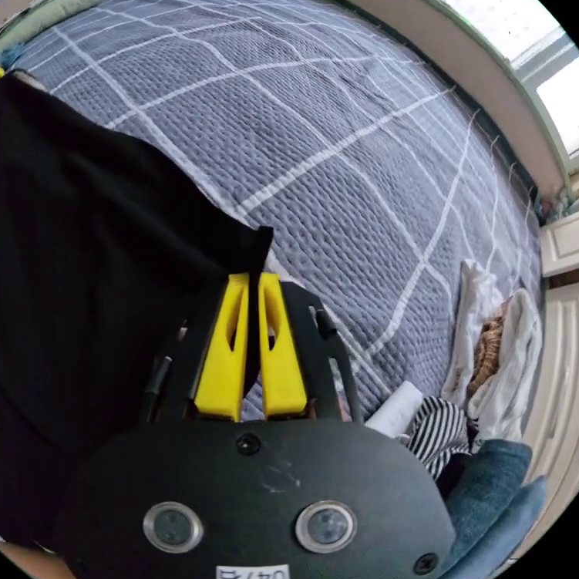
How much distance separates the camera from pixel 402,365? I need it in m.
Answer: 0.228 metres.
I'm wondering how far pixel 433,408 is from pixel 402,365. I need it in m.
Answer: 0.067 metres.
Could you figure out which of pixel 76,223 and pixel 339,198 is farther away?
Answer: Pixel 339,198.
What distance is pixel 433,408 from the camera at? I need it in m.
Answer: 0.166 metres.
